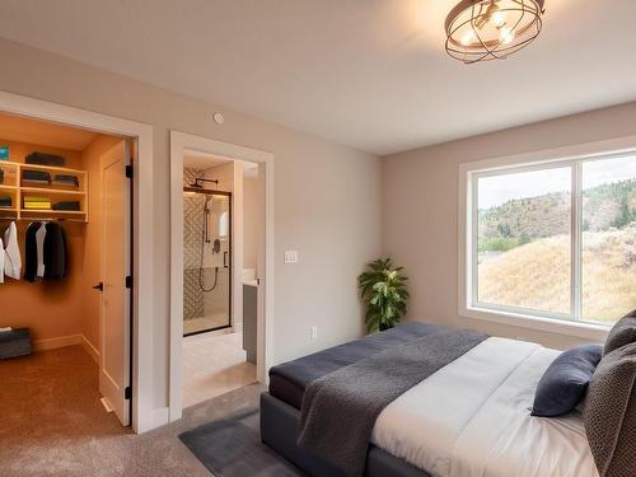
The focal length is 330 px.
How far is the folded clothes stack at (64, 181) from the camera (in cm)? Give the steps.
Opposite edges: (52, 178), (79, 181)
True span ≈ 32.7 cm
Apparent span = √((79 - 52)² + (181 - 178)²) = 27 px
Depth = focal length × true span / apparent span = 330 × 32.7 / 27 = 399.7 cm
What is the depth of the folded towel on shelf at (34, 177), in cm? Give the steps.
Opposite edges: (20, 175), (51, 178)
True span ≈ 35.3 cm
Apparent span = √((51 - 20)² + (178 - 175)²) = 31 px
Depth = focal length × true span / apparent span = 330 × 35.3 / 31 = 375.8 cm
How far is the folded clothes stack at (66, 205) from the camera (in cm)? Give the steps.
Opposite edges: (51, 205), (81, 205)
True span ≈ 35.7 cm
Apparent span = 81 - 51 = 30 px
Depth = focal length × true span / apparent span = 330 × 35.7 / 30 = 392.7 cm
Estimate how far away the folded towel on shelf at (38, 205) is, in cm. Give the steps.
Opposite edges: (23, 205), (51, 205)
True span ≈ 32.3 cm
Apparent span = 51 - 23 = 28 px
Depth = focal length × true span / apparent span = 330 × 32.3 / 28 = 380.7 cm
